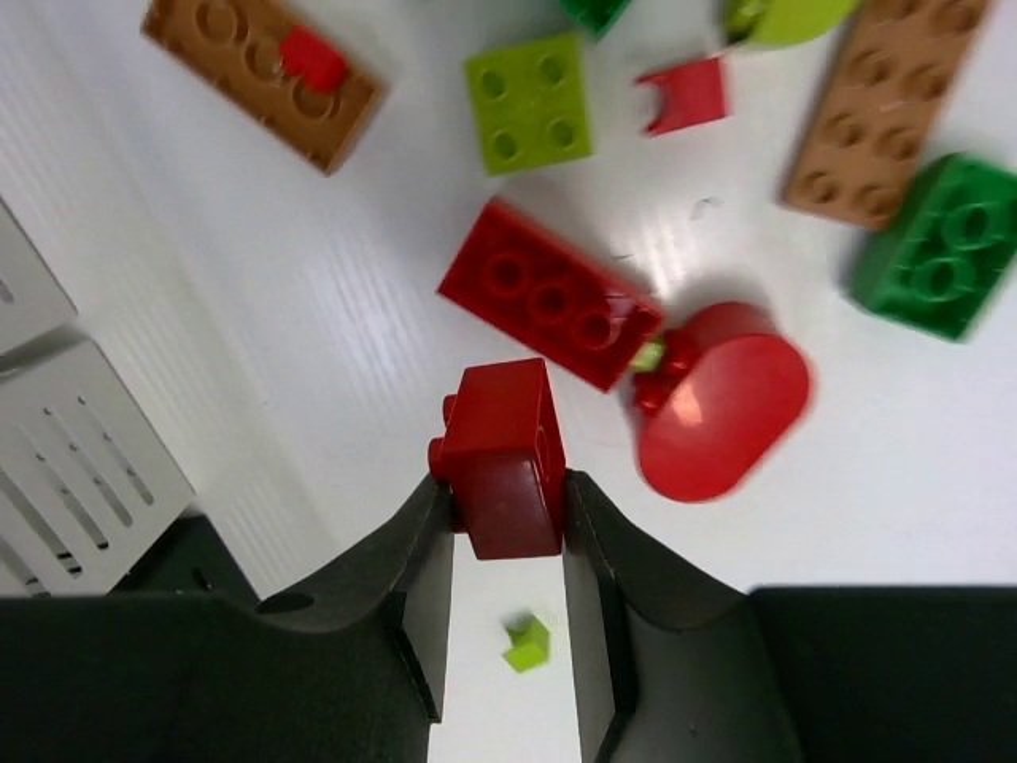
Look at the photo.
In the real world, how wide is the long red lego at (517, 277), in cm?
3.3 centimeters.
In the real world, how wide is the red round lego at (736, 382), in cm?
6.0 centimeters.
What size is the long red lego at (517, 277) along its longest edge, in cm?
6.3 centimeters.
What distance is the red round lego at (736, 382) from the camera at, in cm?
18.7 centimeters.
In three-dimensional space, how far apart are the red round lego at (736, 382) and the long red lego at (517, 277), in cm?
7.3 centimeters.
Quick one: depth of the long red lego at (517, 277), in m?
0.190 meters.
